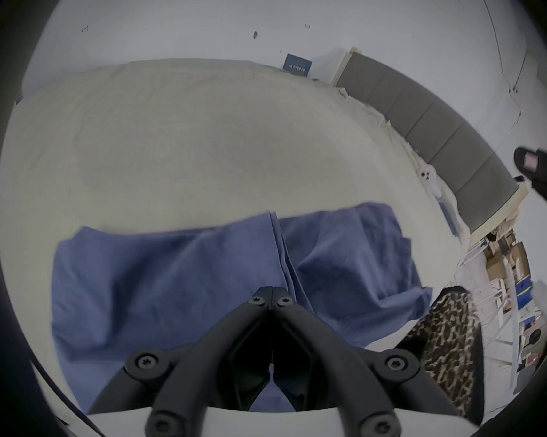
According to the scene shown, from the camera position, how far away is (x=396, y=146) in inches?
20.75

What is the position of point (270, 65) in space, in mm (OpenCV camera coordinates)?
(-17, -889, 799)

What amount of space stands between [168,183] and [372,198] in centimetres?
33.6

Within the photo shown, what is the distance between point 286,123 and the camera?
1.146ft

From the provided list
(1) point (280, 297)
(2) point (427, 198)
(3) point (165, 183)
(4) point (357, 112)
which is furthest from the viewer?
(4) point (357, 112)

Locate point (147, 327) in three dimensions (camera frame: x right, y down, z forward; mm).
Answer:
(-94, 84, 99)

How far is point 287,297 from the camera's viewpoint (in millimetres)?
92

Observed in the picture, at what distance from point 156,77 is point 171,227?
50.9 cm

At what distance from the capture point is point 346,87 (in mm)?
831

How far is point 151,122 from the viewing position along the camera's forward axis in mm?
228

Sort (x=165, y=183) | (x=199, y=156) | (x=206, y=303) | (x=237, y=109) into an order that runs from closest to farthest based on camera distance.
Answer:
(x=206, y=303) < (x=165, y=183) < (x=199, y=156) < (x=237, y=109)

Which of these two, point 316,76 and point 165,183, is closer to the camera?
point 165,183

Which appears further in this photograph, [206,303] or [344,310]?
[344,310]

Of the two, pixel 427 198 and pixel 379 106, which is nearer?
pixel 427 198

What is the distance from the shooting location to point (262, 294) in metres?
0.098

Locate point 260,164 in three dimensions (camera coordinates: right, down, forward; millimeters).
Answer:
(-19, -78, 254)

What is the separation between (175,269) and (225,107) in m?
0.328

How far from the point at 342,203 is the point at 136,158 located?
11.97 inches

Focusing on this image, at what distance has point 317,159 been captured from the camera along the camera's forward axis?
1.023 feet

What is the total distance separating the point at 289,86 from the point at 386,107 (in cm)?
49.9

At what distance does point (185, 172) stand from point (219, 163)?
48 mm

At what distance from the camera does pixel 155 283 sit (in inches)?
4.61

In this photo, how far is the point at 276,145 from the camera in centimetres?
29.4
